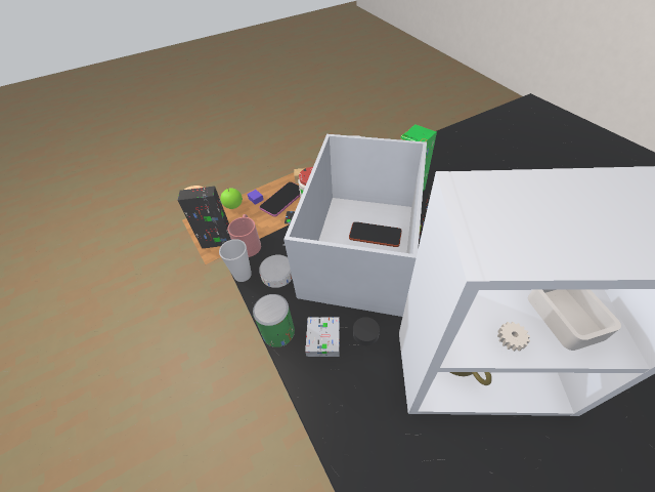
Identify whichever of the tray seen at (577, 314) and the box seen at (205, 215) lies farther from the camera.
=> It's the box.
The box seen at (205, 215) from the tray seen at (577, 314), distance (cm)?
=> I get 80.4 cm.
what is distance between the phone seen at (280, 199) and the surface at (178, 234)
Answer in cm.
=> 142.4 cm or so.
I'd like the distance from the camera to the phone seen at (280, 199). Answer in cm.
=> The phone seen at (280, 199) sits about 108.9 cm away.
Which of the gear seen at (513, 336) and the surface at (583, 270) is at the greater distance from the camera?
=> The gear seen at (513, 336) sits farther back.
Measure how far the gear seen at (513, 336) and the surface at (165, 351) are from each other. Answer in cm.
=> Close to 167.7 cm.
